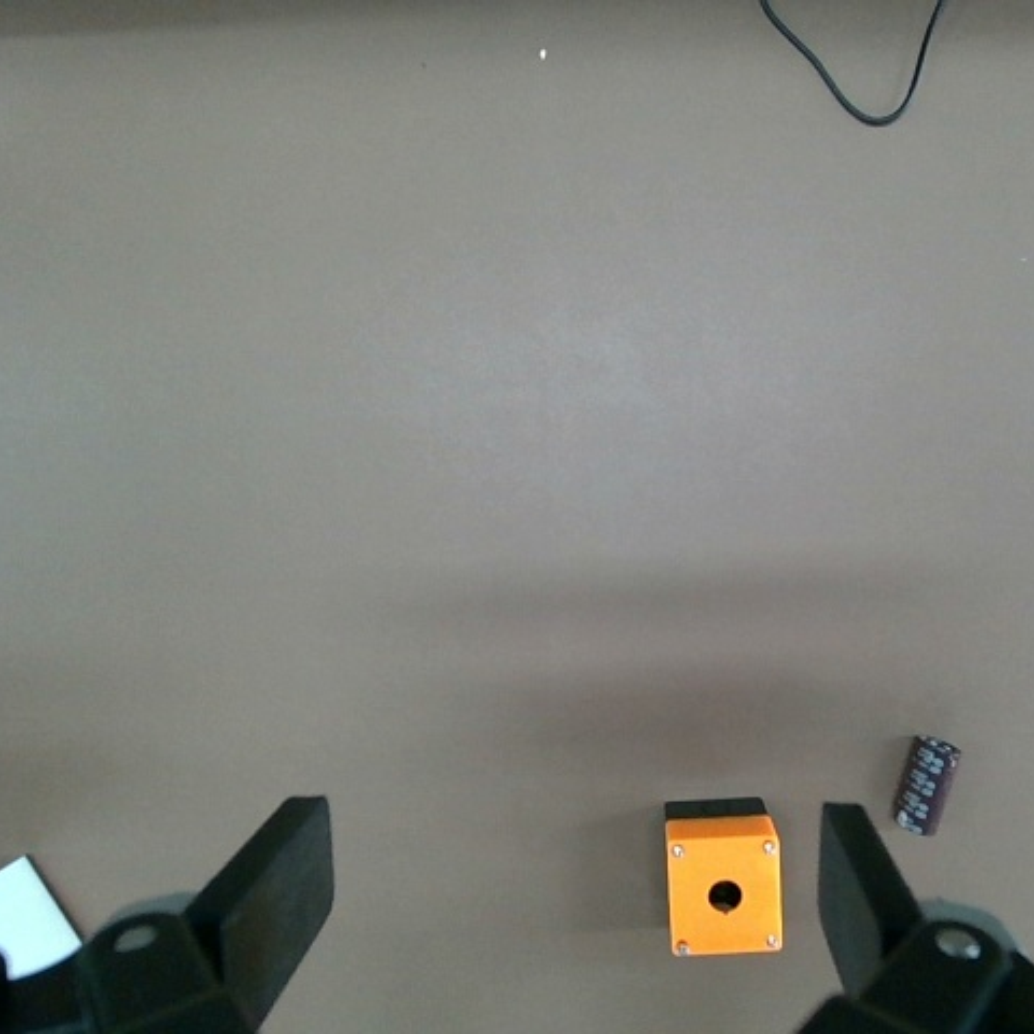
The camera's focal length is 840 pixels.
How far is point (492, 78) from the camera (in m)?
0.553
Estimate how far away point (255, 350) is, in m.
0.566
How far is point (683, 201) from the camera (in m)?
0.561
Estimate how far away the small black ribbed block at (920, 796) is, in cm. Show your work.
Real size ≈ 6.7 cm
Endpoints: (909, 832), (938, 740)
Size in the image = √((938 - 909)² + (832 - 740)²) = 96 px
Distance from the camera = focal length · real size / size in the image = 840 · 6.7 / 96 = 58.6 cm
